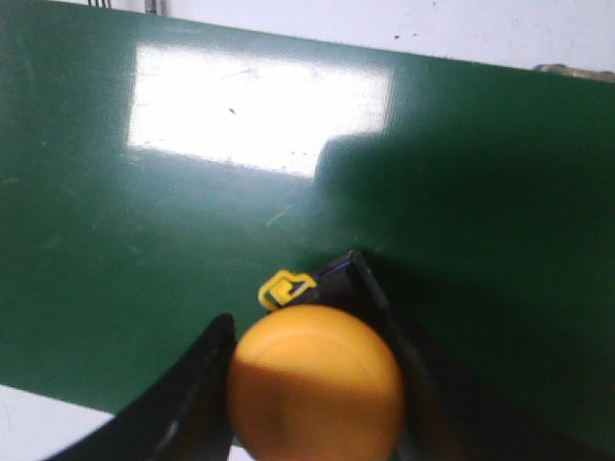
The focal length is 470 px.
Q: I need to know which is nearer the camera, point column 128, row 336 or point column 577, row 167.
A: Point column 577, row 167 is nearer the lens.
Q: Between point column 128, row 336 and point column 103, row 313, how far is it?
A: Estimated: 1.3 centimeters.
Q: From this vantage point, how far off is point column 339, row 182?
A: About 16.4 centimeters.
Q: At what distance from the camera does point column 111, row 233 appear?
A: It's 17.7 centimeters away.
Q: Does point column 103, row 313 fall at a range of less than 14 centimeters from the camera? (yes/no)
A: No.
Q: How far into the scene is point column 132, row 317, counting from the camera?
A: I'd estimate 17.9 centimeters.
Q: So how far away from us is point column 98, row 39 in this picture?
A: It's 17.2 centimeters away.
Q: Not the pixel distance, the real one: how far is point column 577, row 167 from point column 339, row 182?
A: Around 7.6 centimeters, point to point.
